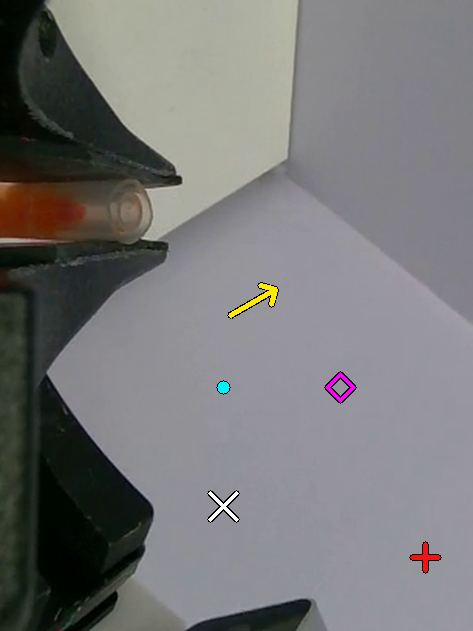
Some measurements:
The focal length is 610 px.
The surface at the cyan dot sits 809mm from the camera.
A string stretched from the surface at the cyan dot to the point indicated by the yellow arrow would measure 170mm.
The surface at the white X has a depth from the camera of 731mm.
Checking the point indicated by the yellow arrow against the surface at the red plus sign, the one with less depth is the surface at the red plus sign.
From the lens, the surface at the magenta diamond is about 806mm away.
